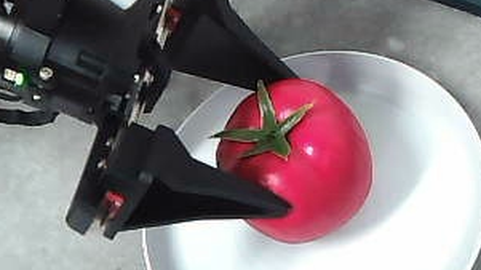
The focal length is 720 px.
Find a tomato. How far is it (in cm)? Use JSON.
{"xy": [304, 162], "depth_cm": 32.7}
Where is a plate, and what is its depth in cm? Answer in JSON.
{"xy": [414, 240], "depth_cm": 36.2}
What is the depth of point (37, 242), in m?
0.471
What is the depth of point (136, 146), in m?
0.291
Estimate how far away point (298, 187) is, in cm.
32.9
